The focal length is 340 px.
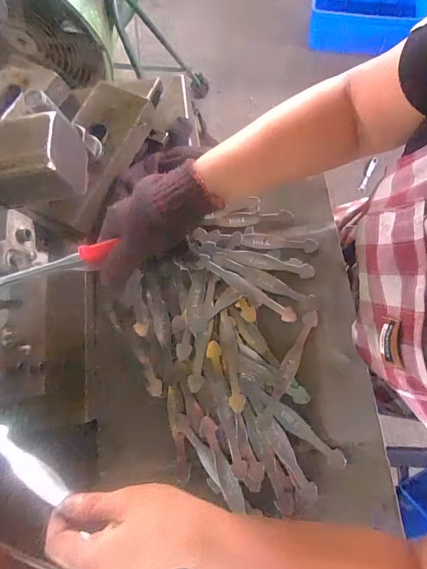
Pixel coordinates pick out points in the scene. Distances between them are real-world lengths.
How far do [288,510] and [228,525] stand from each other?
12.2cm

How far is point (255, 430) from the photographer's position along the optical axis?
409mm

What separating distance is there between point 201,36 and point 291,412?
6.340 feet

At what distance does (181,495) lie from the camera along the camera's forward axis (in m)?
0.32

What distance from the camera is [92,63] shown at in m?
0.96

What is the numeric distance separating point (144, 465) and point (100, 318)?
180mm

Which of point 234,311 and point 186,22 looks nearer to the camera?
point 234,311

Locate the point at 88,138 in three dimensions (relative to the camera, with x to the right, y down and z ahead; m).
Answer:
(-0.152, -0.187, 0.438)

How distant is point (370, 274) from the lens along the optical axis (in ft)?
1.04

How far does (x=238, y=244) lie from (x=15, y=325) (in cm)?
27.5

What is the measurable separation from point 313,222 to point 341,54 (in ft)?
5.08

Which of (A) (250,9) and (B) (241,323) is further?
(A) (250,9)

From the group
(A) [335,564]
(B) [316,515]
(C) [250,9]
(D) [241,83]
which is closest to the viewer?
(A) [335,564]

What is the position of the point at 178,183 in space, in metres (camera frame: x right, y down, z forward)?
(-0.030, -0.097, 0.321)

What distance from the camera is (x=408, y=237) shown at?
0.833 feet

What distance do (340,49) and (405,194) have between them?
1.65 m

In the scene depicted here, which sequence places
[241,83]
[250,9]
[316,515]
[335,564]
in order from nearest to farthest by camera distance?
1. [335,564]
2. [316,515]
3. [241,83]
4. [250,9]

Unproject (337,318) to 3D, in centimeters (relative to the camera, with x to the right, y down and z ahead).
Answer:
(15.4, 3.9, 40.9)

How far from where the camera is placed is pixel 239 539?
0.30 meters

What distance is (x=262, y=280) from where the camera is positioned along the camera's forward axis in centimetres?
43.9

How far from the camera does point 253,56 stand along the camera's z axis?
4.933 ft

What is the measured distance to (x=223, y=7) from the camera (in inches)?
67.20

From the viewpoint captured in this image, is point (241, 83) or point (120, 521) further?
point (241, 83)
